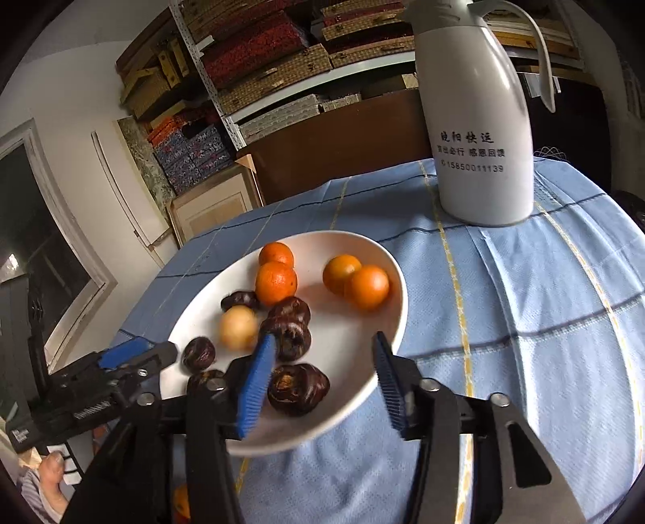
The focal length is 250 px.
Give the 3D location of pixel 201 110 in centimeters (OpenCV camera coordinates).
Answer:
(-80.3, -106.8, 120.7)

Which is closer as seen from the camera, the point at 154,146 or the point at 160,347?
the point at 160,347

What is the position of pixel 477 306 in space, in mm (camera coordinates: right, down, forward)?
(129, 27, 179)

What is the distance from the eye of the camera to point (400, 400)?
0.07 metres

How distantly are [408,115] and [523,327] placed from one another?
99.2cm

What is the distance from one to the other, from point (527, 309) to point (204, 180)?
1.40 m

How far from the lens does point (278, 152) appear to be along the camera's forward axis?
1033 millimetres

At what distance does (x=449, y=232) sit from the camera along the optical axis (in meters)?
0.27

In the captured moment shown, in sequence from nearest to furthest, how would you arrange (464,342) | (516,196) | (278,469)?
(278,469) < (464,342) < (516,196)

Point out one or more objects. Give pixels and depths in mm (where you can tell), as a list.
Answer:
- tall white jug (480, 133): 184 mm
- small orange (369, 287): 193 mm
- orange fruit (182, 502)

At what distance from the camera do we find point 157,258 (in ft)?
4.03

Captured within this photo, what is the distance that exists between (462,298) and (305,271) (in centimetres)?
17.5

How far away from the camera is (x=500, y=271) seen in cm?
19.1

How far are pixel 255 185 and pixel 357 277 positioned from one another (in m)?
1.04

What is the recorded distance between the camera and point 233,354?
0.762 ft

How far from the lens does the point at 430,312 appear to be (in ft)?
0.65

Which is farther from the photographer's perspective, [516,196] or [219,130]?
[219,130]

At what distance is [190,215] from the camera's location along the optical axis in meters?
1.23
